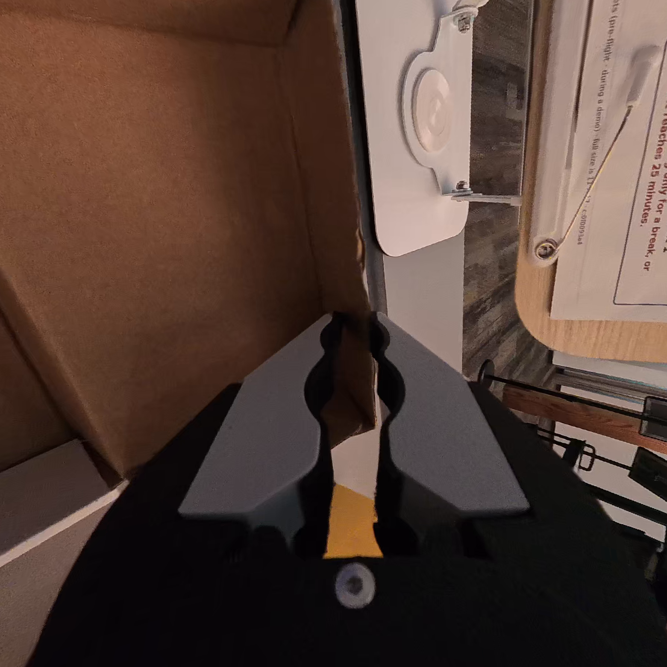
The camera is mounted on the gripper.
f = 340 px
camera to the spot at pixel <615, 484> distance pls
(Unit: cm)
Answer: 378.4 cm.
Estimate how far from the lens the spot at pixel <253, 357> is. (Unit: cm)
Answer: 15.7 cm.
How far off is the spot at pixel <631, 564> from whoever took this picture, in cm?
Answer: 5.1 cm.
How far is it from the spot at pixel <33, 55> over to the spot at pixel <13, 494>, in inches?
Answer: 5.8 in.
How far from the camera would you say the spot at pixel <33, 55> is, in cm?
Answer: 9.9 cm.
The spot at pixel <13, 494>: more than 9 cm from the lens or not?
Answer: Yes.
